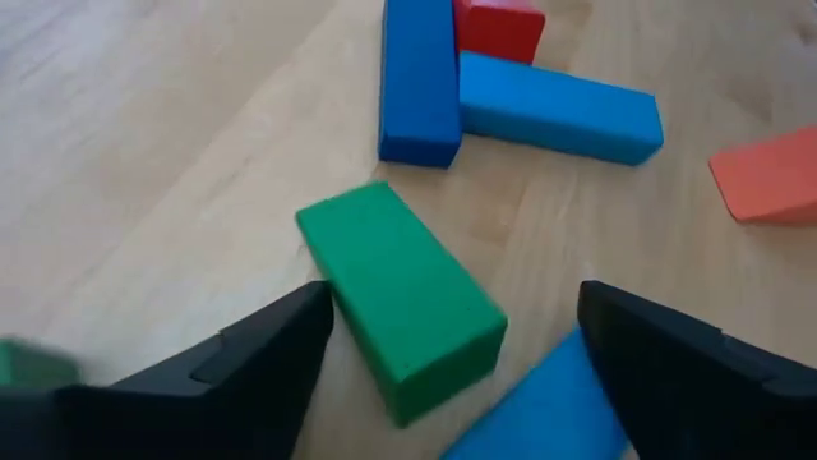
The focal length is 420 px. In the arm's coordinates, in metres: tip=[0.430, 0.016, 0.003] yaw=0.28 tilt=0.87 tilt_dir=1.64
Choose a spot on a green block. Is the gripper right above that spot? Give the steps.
Green block: at (398, 297)
Going straight down, the gripper lands at: (449, 306)
Error right in the picture ≈ -0.016 m
Error up in the picture ≈ -0.002 m
Picture right, in the arm's axes = (cos(yaw), sin(yaw)) = (cos(0.28), sin(0.28)) = (0.961, 0.276)
Picture up, in the arm's axes = (-sin(yaw), cos(yaw)) = (-0.276, 0.961)
Move = error right × picture right + error up × picture up = -0.016 × (0.961, 0.276) + (-0.002) × (-0.276, 0.961) = (-0.015, -0.006) m
Target = tip + move = (0.430, 0.016) + (-0.015, -0.006) = (0.415, 0.010) m
Distance to move = √((-0.015)² + (-0.006)²) = 0.016 m
Lined up (within 0.02 m)? 0.016 < 0.02, so yes
